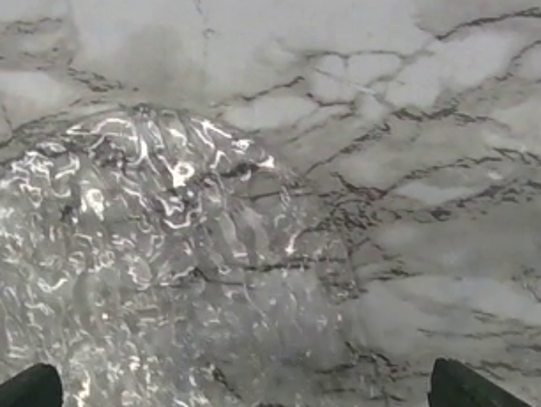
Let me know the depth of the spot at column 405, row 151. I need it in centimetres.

18.9 cm

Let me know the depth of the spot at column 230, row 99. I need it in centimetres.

19.2 cm

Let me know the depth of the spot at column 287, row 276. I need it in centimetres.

19.3 cm

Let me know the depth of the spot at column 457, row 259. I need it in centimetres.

18.8 cm

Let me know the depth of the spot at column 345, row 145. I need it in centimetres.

19.0 cm

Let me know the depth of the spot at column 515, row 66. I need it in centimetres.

18.5 cm

